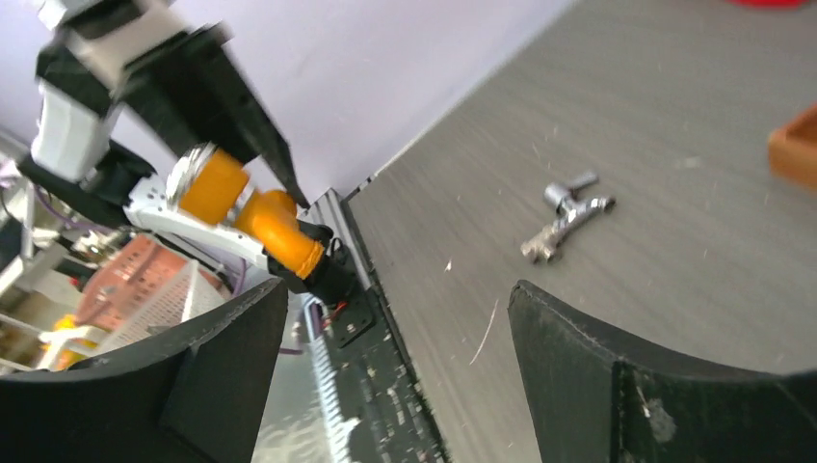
(1) Which edge of the photo, left or right, is the shiny silver faucet near (577, 211) nearer to?
Solution: right
(2) If the image were cropped to keep only x < width / 2, would the shiny silver faucet near (577, 211) be cut out?
Solution: yes
(3) If a second camera were placed far out along the first camera's view direction, facing back at it, which object would it see as closer, the shiny silver faucet near (577, 211) or the chrome cap near (188, 168)?
Solution: the shiny silver faucet
